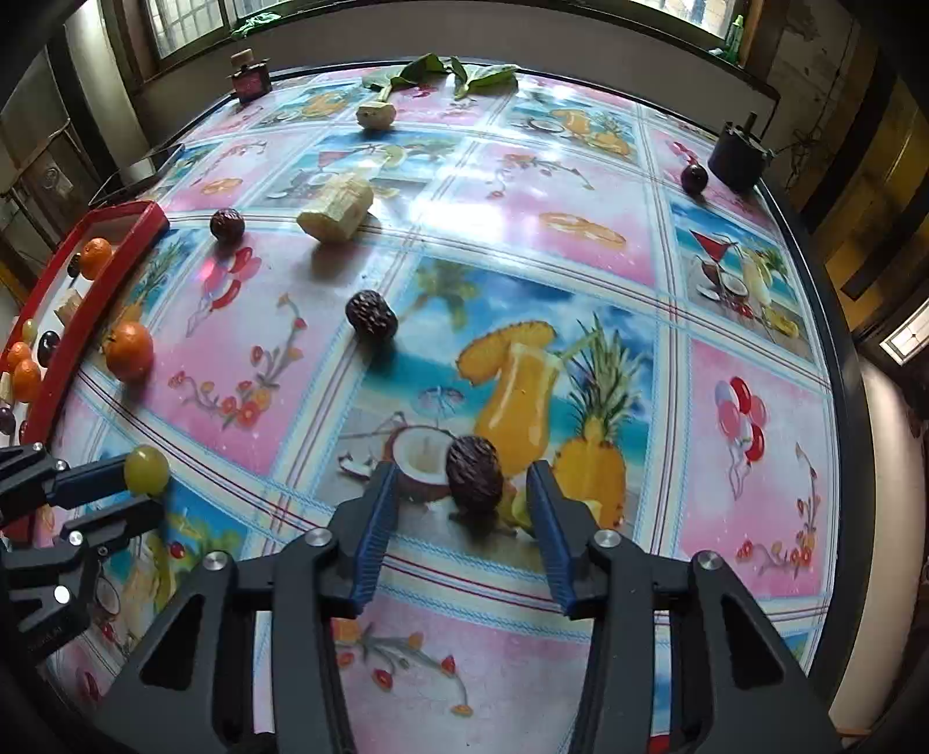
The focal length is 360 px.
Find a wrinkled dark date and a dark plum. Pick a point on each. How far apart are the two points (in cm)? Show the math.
Wrinkled dark date: at (475, 473), depth ≈ 11.7 cm
Dark plum: at (694, 177), depth ≈ 20.6 cm
Difference across the image ≈ 26.8 cm
Depth difference = 20.6 − 11.7 = 8.9 cm
Distance = √(difference across the image² + depth difference²) = √(26.8² + 8.9²) = 28.2 cm
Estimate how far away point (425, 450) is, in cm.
13.2
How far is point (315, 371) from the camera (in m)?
0.14
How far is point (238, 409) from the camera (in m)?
0.14
